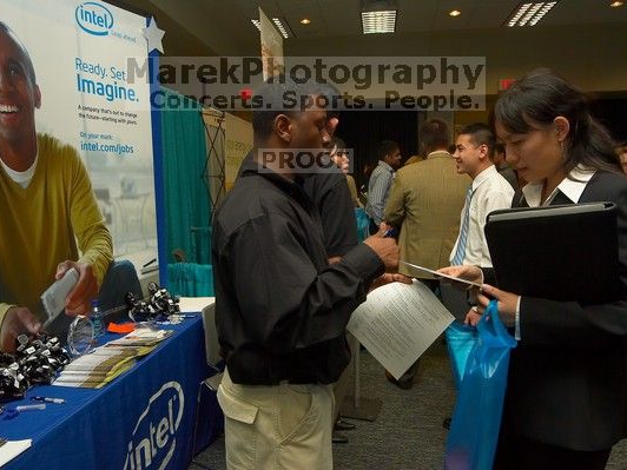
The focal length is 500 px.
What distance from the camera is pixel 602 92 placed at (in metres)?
7.87

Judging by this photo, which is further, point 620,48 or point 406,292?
point 620,48

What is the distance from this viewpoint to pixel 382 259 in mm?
1189

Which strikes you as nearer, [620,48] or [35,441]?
[35,441]

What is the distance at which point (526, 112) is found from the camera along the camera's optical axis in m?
1.08

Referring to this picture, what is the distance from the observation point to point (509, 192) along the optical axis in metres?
2.54

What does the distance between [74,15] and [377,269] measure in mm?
1569

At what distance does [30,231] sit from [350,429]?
76.9 inches

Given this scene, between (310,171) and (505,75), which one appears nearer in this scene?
(310,171)

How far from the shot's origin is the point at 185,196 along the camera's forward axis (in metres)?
3.38

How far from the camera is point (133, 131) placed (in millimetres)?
2280

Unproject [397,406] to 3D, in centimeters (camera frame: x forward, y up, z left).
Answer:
(310, -106, -52)

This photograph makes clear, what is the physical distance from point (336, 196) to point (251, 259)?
54.0 inches

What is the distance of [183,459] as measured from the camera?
221 cm

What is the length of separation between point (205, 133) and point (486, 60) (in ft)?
19.0

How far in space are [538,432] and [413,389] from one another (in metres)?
2.40

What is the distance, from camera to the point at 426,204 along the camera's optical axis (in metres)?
3.39

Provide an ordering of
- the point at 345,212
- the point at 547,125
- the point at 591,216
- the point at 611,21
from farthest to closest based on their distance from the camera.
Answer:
the point at 611,21 > the point at 345,212 > the point at 547,125 > the point at 591,216

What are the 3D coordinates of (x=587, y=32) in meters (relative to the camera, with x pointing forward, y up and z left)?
(7.65, 3.07, -4.15)

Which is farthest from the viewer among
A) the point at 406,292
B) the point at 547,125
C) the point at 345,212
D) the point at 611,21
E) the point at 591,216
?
the point at 611,21

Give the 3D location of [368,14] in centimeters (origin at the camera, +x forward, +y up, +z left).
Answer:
(672, 296, -73)

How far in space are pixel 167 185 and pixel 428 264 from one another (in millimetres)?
1812

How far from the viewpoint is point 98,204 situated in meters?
2.04
